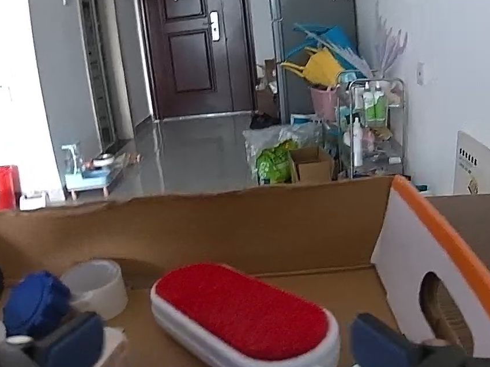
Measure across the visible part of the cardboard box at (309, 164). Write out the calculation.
Physical size ≈ 21.4 cm
Edge pixels: (292, 166), (334, 163)
Apparent size = √((334 − 292)² + (166 − 163)²) = 42 px
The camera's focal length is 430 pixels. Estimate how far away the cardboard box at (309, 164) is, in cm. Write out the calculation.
Distance from the camera = focal length × physical size ÷ apparent size = 430 × 21.4 ÷ 42 = 219.1 cm
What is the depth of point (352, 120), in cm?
181.7
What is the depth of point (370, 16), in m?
2.193
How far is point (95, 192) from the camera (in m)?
2.823
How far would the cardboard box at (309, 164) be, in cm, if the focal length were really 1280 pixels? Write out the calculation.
Distance from the camera = focal length × physical size ÷ apparent size = 1280 × 21.4 ÷ 42 = 652.2 cm
